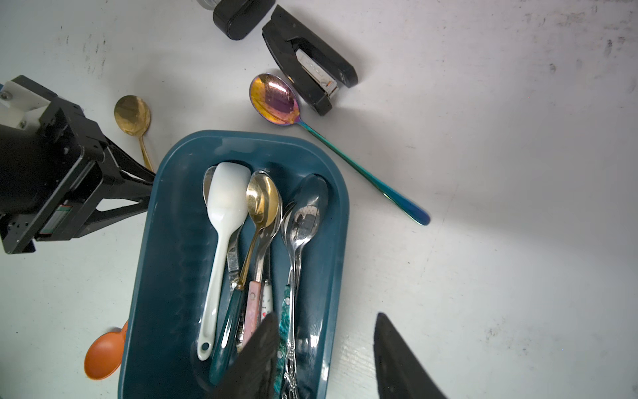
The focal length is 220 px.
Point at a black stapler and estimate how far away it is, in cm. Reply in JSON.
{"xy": [313, 65], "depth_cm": 20.7}
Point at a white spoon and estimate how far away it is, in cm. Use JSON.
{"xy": [227, 208], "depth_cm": 21.5}
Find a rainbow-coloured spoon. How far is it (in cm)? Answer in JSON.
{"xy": [273, 98], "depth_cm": 21.9}
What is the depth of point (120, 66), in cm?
28.8
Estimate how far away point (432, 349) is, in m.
0.188
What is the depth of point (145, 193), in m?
0.216
